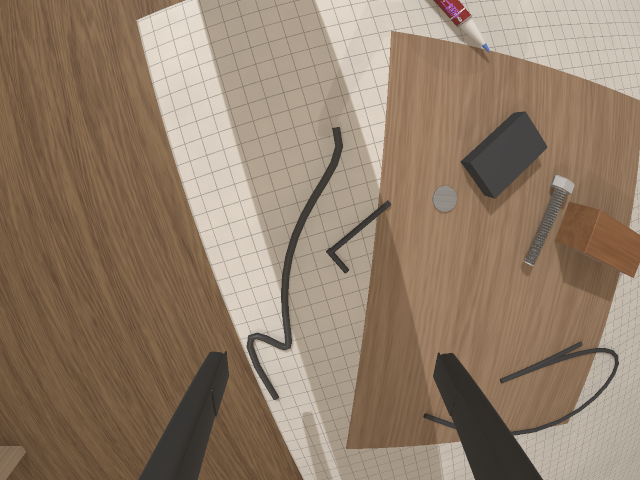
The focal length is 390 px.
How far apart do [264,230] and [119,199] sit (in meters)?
0.759

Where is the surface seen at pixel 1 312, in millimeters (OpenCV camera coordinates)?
(-1016, 232, 925)

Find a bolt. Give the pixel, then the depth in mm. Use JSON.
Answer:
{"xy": [549, 216], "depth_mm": 284}

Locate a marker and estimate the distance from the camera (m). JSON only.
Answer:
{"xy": [462, 19], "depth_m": 0.242}

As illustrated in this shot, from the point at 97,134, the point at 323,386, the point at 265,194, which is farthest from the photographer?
the point at 97,134

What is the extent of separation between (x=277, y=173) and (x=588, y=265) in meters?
0.303

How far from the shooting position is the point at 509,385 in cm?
33.7

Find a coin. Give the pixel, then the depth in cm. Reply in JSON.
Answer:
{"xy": [444, 198], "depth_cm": 28.5}

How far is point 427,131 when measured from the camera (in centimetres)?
27.4

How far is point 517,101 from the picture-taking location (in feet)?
0.894

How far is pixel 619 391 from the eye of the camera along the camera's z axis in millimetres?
361

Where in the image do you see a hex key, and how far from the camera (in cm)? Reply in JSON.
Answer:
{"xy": [352, 234], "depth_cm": 28.5}

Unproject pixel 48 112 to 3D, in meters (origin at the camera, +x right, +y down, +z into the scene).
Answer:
(-0.716, -0.338, 0.807)

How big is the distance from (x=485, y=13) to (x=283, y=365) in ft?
1.101

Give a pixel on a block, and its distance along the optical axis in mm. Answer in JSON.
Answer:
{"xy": [504, 154], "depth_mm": 264}

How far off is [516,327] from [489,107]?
197 mm

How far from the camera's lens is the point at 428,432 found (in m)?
0.342

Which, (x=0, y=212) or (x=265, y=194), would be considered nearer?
(x=265, y=194)

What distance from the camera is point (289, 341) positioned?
30.1 centimetres

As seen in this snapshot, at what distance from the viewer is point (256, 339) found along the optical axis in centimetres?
30.0

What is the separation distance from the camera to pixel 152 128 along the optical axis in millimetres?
846
